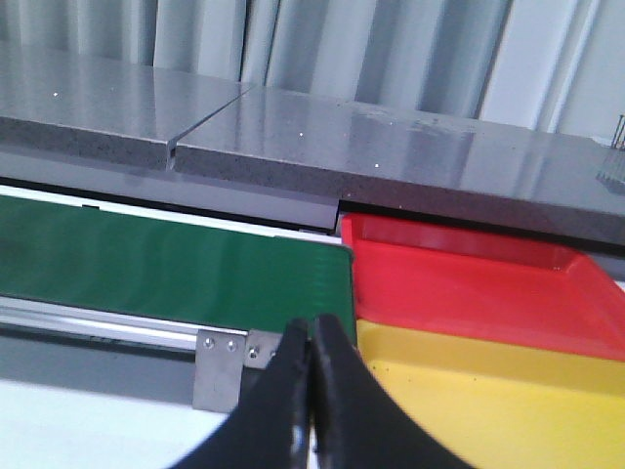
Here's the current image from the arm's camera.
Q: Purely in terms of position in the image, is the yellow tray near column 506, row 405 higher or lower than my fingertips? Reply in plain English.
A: The yellow tray near column 506, row 405 is lower in the image.
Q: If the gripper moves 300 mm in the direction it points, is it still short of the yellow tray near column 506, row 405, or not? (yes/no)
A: No.
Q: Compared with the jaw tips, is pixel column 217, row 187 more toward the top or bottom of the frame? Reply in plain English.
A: Pixel column 217, row 187 is closer to the top edge than the jaw tips.
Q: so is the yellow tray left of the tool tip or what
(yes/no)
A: No.
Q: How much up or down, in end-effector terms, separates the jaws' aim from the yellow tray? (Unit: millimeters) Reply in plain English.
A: Move 205 mm down.
